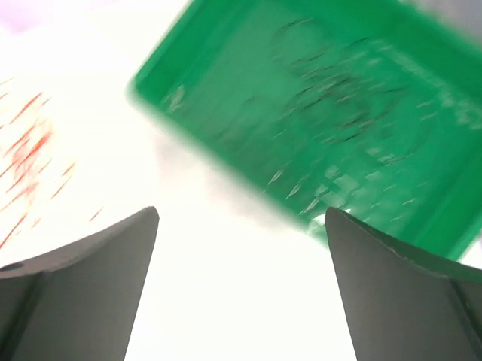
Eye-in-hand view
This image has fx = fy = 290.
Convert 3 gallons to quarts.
12 quarts
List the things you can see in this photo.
There is a green tray or box, a white surface with reddish marks on its left side, and two dark gripper fingers at the bottom.
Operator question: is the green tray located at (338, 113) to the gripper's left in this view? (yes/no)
No
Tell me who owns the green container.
I can't tell who owns it from the photo.
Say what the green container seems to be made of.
It seems to be made of plastic.
